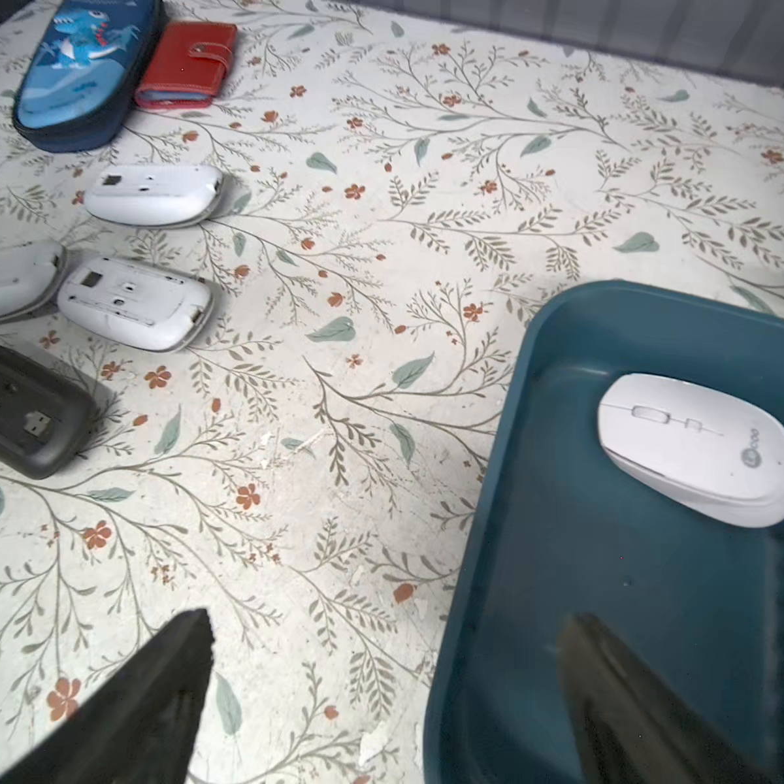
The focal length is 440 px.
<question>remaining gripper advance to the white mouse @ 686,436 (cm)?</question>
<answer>12.5 centimeters</answer>
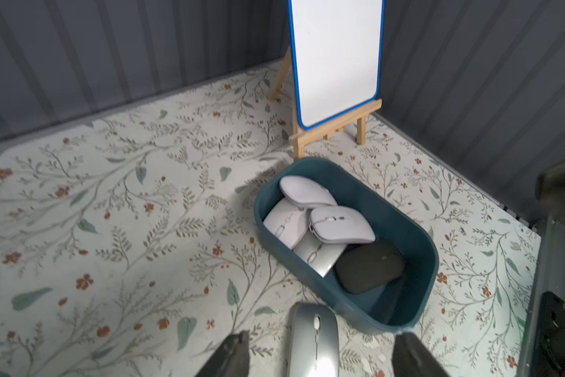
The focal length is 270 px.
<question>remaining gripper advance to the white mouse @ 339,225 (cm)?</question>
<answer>25.6 centimeters</answer>
